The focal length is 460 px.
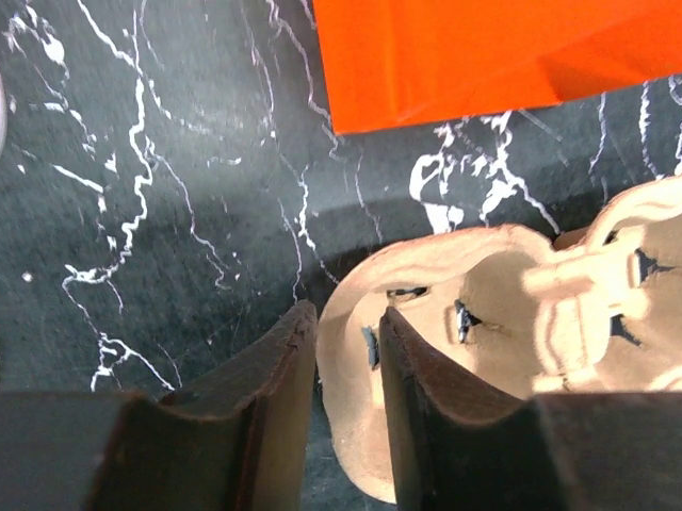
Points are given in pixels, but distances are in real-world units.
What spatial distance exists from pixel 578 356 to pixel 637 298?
87 mm

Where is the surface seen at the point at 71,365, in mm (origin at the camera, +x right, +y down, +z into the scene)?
(-104, 43, 180)

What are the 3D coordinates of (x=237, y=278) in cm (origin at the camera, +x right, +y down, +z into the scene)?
(-4.3, 0.9, 19.1)

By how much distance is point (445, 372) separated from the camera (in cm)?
9.0

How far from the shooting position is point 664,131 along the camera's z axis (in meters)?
0.234

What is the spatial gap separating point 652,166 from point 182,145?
0.231 m

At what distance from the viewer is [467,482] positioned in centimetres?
5.1

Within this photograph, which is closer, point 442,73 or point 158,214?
point 442,73

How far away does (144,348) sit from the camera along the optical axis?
0.185 meters

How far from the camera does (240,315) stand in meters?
0.193

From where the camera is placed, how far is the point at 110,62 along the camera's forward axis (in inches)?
6.62

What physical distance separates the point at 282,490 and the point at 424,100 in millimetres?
103

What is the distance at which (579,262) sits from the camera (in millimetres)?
180

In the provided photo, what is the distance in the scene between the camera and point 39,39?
16.2cm

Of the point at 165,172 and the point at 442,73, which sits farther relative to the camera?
the point at 165,172

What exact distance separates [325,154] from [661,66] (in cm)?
12.1

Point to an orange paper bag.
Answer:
(548, 43)

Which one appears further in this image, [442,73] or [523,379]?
[523,379]
